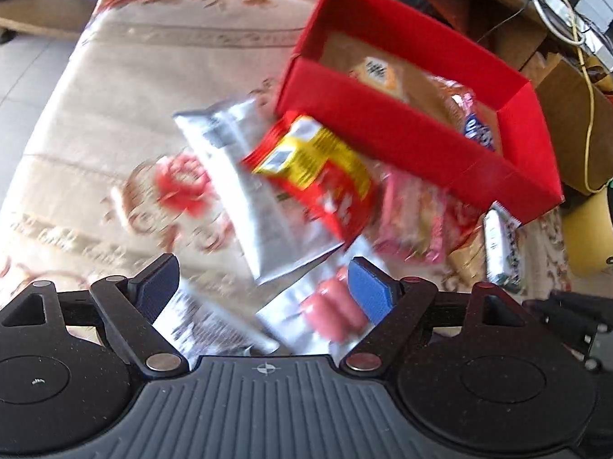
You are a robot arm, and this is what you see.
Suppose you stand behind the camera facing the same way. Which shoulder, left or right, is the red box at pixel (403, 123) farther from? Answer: left
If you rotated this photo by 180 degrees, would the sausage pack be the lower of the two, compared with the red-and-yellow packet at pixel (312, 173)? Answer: no
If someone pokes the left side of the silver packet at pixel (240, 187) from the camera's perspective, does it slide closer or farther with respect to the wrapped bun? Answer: closer
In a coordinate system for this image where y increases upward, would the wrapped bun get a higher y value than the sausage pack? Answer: yes
